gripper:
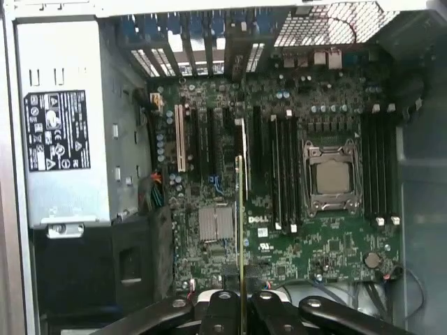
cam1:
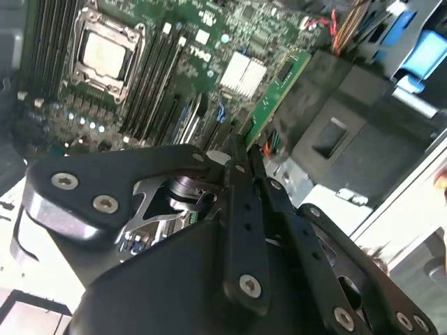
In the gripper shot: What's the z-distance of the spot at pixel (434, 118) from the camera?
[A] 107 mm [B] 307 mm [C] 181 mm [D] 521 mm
B

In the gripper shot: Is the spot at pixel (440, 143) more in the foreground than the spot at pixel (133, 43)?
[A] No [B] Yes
A

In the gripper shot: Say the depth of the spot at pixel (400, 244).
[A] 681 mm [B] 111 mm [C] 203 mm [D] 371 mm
D

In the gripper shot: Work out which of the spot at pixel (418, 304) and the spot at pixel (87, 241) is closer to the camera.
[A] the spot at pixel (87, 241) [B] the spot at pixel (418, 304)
A

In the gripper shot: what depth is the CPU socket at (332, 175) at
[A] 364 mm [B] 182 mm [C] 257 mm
A

